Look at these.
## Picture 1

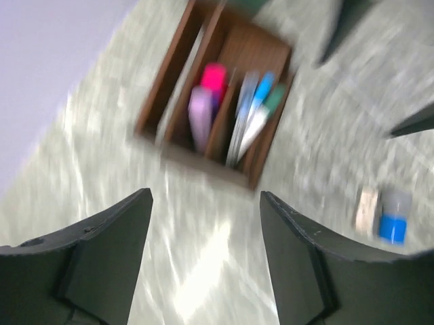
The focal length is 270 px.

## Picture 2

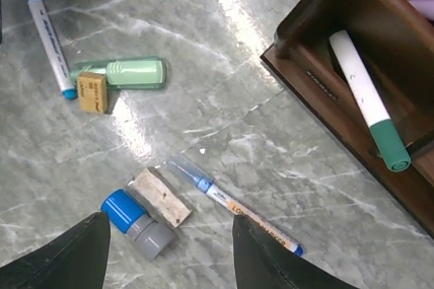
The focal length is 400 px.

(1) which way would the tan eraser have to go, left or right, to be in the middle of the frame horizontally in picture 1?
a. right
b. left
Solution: b. left
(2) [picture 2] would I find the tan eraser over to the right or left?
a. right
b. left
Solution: b. left
